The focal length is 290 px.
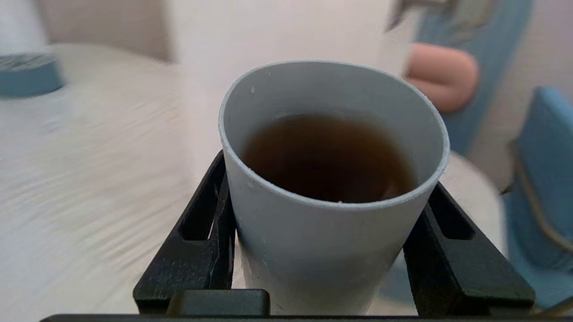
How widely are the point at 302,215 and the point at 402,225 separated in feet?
0.082

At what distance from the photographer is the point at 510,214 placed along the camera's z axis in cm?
89.5

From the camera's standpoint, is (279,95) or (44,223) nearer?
(279,95)

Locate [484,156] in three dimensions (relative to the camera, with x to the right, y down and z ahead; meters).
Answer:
(0.819, -0.032, 1.190)

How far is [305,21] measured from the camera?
18.6 cm

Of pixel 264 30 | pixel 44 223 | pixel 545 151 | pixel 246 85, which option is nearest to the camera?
pixel 246 85

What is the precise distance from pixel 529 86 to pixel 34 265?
4.495 feet

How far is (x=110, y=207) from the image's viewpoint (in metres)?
0.340

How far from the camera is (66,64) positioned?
2.492ft

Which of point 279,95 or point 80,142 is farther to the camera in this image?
point 80,142

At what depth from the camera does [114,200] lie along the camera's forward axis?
35.2 cm

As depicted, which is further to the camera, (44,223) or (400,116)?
(44,223)

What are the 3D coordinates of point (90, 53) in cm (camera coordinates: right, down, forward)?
(-57.8, -32.9, 85.3)

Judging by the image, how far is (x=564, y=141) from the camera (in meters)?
0.638

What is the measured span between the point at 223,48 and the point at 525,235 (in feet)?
3.073

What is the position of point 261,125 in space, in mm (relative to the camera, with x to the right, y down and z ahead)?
(-9, -15, 108)

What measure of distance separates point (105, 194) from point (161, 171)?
0.239ft

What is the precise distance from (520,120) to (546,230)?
22.78 inches

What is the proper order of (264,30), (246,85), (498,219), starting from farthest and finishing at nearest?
(498,219) > (264,30) > (246,85)

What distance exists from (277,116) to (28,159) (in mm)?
469

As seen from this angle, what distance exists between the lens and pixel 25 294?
0.807 ft

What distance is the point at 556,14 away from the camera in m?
0.902

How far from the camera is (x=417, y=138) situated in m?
0.092
